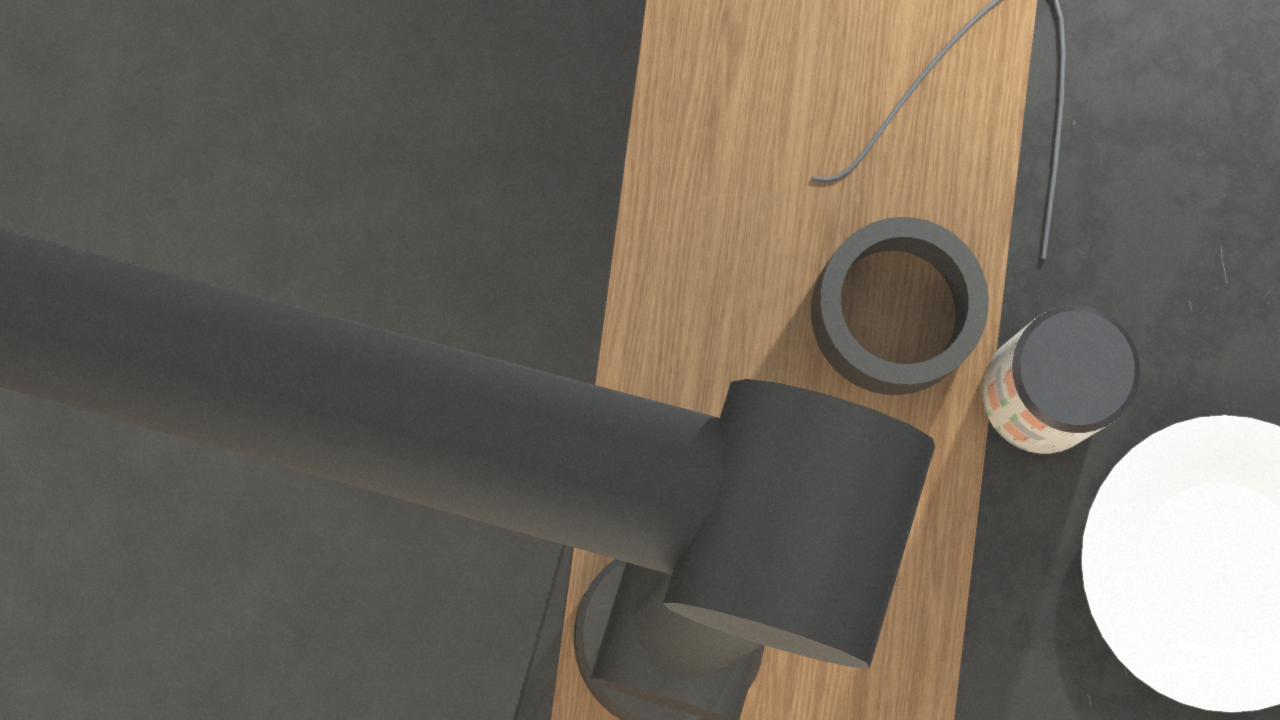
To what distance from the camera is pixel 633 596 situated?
1.88 metres

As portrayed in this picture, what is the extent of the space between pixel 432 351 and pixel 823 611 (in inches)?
7.76

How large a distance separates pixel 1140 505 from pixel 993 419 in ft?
0.34

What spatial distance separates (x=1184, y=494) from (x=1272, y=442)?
0.06 m

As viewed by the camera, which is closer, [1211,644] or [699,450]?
[699,450]

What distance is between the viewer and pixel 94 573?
283.8 centimetres

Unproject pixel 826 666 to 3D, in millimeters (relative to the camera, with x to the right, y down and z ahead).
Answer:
(110, 182, 2052)

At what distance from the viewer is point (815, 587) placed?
1311mm

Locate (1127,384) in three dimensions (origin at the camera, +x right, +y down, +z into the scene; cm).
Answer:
(27.8, 1.4, 197.7)

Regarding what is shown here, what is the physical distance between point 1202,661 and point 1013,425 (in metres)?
0.18

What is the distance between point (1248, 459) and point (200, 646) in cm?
106.3

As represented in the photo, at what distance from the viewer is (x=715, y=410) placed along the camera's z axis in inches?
81.43

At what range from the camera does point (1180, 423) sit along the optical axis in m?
2.07

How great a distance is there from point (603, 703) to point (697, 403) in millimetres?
190

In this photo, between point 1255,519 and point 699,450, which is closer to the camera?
point 699,450

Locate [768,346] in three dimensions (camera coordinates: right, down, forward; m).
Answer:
(0.077, -0.008, 2.076)

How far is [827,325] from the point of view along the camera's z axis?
6.666 feet

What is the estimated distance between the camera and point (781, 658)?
205.0 cm

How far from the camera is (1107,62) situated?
6.948 feet

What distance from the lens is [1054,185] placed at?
6.891ft
